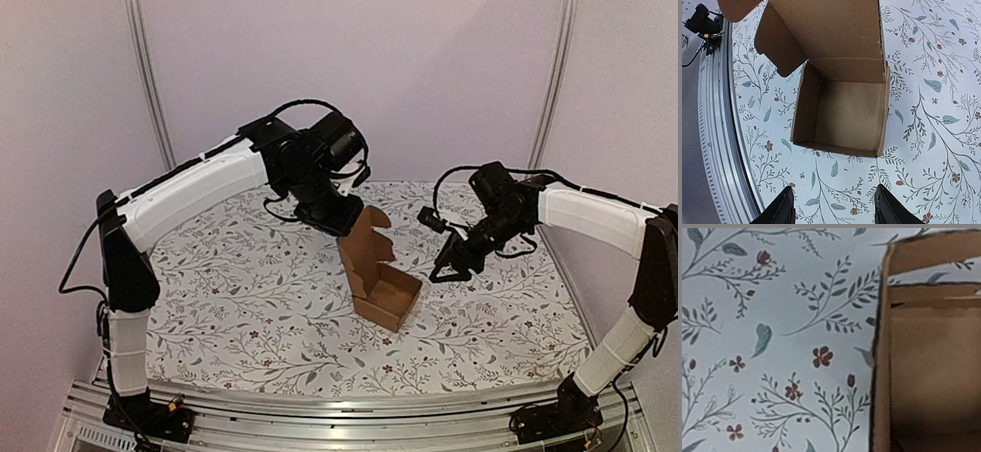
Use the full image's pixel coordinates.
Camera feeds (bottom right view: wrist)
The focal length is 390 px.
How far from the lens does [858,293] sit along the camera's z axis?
1.001ft

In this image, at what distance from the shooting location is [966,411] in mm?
288

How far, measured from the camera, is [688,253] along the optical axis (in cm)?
30.9

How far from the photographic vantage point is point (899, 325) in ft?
0.945

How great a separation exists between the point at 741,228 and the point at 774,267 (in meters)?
0.045

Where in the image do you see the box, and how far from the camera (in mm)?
(965, 386), 288 mm

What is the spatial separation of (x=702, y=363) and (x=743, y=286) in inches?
2.77

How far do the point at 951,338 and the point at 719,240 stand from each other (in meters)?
0.204

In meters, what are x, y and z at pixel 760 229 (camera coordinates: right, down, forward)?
(-0.060, -0.091, 0.309)

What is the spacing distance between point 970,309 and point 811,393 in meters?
0.140

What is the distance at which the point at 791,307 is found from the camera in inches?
12.02

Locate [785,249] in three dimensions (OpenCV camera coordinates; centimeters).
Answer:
(-3.8, -7.3, 30.8)

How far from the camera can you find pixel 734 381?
30.2cm

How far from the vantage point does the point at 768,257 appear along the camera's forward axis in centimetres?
30.8

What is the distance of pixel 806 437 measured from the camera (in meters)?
0.299

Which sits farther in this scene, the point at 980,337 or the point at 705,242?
the point at 705,242
